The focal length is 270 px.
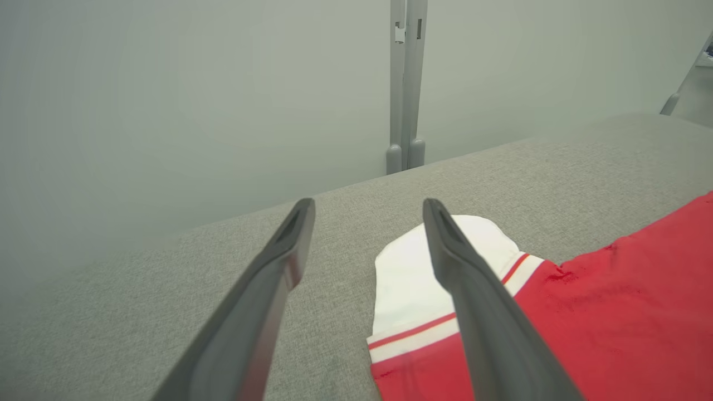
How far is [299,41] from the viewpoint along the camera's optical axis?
0.464m

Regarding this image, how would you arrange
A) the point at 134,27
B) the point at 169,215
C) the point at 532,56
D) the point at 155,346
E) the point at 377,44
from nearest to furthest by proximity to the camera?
the point at 155,346, the point at 134,27, the point at 377,44, the point at 169,215, the point at 532,56

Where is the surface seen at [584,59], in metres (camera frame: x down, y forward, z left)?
(-0.355, 0.693, -0.606)

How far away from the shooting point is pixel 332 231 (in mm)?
293

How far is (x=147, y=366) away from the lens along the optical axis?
7.63 inches

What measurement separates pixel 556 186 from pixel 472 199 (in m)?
0.112

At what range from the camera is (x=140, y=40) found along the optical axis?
1.286 feet

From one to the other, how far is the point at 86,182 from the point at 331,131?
18.28 inches

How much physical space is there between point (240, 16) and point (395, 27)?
27.3 cm

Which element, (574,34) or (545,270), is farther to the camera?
(574,34)

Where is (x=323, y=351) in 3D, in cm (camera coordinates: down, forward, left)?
(11.5, 19.4, 2.3)

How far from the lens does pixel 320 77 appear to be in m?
0.509

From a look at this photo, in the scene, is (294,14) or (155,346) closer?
(155,346)

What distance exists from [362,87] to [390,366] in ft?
1.620

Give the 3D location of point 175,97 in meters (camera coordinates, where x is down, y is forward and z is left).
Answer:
(-0.161, 0.449, 0.302)

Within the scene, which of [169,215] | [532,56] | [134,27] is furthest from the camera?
[532,56]

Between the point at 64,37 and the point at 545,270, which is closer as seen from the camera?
the point at 545,270

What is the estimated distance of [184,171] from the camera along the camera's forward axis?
524mm

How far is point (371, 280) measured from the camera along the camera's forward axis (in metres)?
0.238

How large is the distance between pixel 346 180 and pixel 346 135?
118 mm

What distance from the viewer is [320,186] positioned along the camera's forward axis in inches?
25.49

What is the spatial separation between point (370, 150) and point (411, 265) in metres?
0.436

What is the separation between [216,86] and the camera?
0.461 m
